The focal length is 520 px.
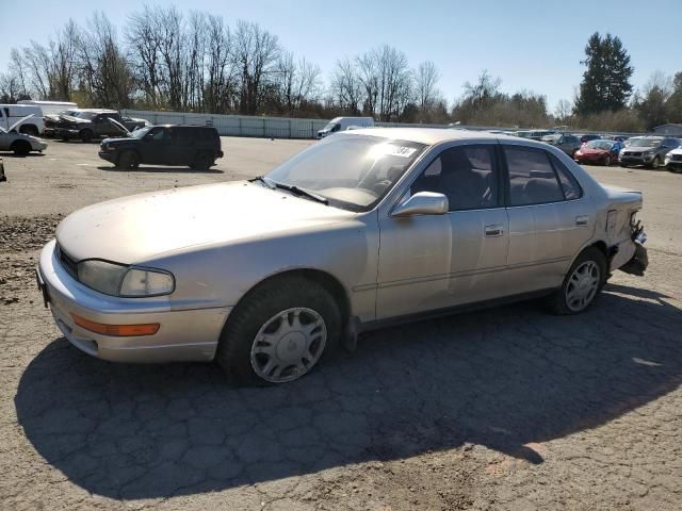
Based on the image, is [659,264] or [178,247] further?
[659,264]

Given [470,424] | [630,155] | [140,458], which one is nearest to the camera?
[140,458]

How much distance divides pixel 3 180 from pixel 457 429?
477 inches

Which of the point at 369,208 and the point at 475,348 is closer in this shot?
the point at 369,208

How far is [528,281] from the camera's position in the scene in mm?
4297

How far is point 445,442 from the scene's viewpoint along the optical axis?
2809 millimetres

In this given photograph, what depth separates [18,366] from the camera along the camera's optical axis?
3318mm

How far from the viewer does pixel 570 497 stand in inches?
96.1

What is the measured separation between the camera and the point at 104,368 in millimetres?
3342

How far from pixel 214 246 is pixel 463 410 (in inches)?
69.8

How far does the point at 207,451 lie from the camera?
8.56 ft

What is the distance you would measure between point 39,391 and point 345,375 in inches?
73.4

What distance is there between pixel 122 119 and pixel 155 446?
108ft

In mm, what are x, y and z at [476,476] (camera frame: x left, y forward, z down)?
(-671, 2553, 1093)

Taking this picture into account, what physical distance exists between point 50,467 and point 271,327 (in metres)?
1.31

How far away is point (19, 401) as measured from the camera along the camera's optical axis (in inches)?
116

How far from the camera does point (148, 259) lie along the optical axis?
9.10ft

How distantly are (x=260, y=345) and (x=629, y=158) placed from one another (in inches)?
1185

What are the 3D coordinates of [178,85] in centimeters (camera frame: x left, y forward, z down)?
(2324, 7388, -2431)

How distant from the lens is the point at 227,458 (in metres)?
2.57

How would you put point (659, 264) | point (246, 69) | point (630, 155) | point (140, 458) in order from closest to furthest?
1. point (140, 458)
2. point (659, 264)
3. point (630, 155)
4. point (246, 69)

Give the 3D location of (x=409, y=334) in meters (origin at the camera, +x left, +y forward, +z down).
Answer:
(-0.56, 4.23, 0.65)

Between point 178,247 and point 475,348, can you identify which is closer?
point 178,247
